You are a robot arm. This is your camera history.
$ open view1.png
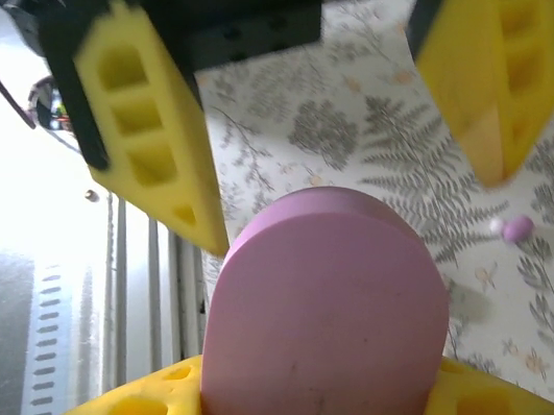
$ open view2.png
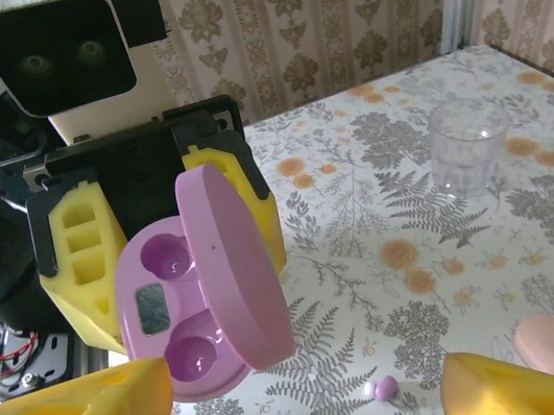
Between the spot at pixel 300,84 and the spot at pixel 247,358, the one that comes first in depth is the spot at pixel 247,358.
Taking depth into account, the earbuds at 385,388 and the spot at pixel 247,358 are 26.8 cm apart.
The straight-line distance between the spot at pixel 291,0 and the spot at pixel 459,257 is 49.5 cm.
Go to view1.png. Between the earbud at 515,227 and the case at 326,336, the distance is 25.8 cm.
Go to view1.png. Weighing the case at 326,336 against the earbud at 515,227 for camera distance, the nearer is the case.
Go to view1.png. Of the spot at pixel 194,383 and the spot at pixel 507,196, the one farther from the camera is the spot at pixel 507,196.
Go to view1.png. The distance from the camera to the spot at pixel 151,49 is 9.5 cm.
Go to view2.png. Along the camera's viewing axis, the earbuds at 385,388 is 32.2 cm out.
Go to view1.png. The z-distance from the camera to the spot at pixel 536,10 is 9.3 cm.
